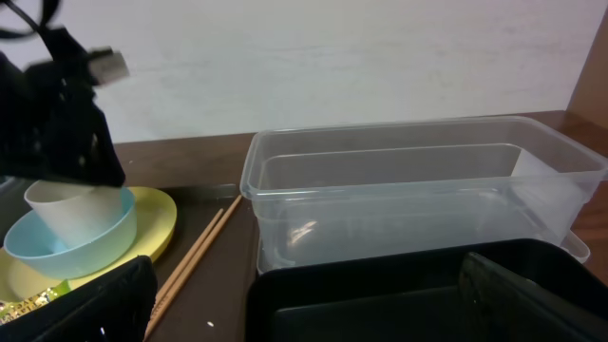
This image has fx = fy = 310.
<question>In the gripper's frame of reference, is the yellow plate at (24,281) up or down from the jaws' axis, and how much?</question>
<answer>16.2 cm down.</answer>
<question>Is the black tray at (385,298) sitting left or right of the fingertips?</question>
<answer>Right.</answer>
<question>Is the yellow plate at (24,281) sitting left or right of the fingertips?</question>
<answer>Left.</answer>
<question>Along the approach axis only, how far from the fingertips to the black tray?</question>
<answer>~12.5 cm.</answer>
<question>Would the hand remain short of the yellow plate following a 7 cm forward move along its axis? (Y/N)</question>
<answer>Y.</answer>
